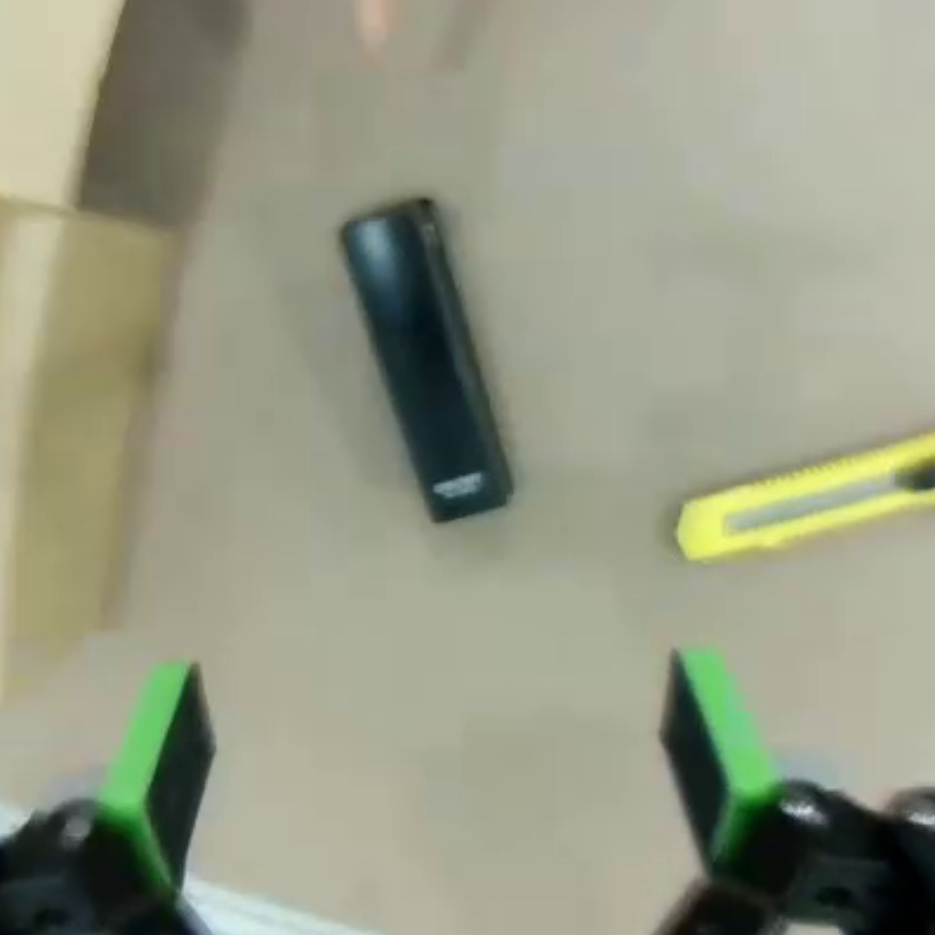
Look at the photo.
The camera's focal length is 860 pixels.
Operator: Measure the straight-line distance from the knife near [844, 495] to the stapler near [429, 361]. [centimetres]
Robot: About 17.4 cm.
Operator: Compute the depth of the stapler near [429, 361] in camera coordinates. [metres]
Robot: I'd estimate 0.283 m.
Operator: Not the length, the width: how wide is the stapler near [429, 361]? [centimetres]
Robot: 3.2 cm or so.
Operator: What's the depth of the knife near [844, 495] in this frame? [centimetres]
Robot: The knife near [844, 495] sits about 31.0 cm away.
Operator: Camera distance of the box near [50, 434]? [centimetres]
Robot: Around 28.1 cm.
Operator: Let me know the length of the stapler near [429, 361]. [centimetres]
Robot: Around 11.0 cm, longest side.
